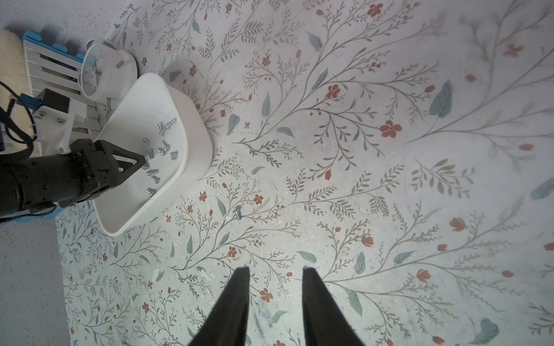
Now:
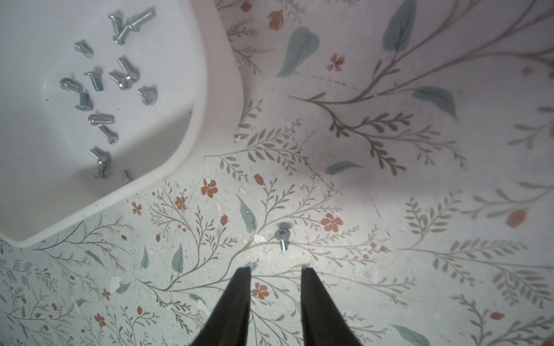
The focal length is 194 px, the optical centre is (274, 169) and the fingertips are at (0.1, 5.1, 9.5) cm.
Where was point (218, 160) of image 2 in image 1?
[205, 180]
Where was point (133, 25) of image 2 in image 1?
[167, 126]
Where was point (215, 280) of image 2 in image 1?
[209, 252]
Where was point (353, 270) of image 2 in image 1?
[272, 223]
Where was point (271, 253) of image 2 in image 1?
[234, 225]
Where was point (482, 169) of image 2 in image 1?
[309, 156]
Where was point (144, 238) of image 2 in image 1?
[172, 236]
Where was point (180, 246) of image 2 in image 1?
[190, 235]
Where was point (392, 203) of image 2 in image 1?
[280, 182]
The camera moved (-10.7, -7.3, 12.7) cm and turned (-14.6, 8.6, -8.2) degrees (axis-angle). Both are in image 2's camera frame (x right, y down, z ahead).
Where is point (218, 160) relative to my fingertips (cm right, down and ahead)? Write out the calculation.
Same point in image 1: (205, 180)
Lens distortion: small
With the camera's turn undone = (205, 180) rotated by (14.6, -8.6, 8.2) degrees = (170, 116)
Disparity in x = 170 − 218 = -48 px
Pixels from centre = 170 − 274 = -104 px
Depth = (focal length × move right − pixels from centre × move ahead) ÷ disparity = (194 × (-10.7) − (-104) × 12.7) ÷ (-48) = (-2075.8 − (-1320.8)) ÷ (-48) = -755 ÷ (-48) = 15.7 cm
Right of the camera = (x − centre x) × depth ÷ focal length = (218 − 274) × 15.7 ÷ 194 = -4.5 cm
Down from the camera = (y − centre y) × depth ÷ focal length = (160 − 169) × 15.7 ÷ 194 = -0.7 cm
Offset = (right, down, depth) − fingertips = (-4.5, -0.7, 15.7) − (0.1, 5.1, 9.5) = (-4.6, -5.8, 6.2) cm
Would the fingertips close on that exact spot? no
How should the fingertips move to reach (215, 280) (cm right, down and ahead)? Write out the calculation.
Same point in image 1: (209, 252)
Lens distortion: small
With the camera's turn undone = (209, 252) rotated by (14.6, -8.6, 8.2) degrees = (172, 190)
Disparity in y = 190 − 280 = -90 px
Pixels from centre = 190 − 169 = 21 px
Depth = (focal length × move down − pixels from centre × move ahead) ÷ disparity = (194 × (-7.3) − 21 × 12.7) ÷ (-90) = (-1416.2 − 266.7) ÷ (-90) = -1682.9 ÷ (-90) = 18.7 cm
Right of the camera ≈ -5.8 cm
Down from the camera ≈ 10.0 cm
Offset = (right, down, depth) − fingertips = (-5.8, 10.0, 18.7) − (0.1, 5.1, 9.5) = (-5.9, 4.9, 9.2) cm
Would the fingertips close on that exact spot? no
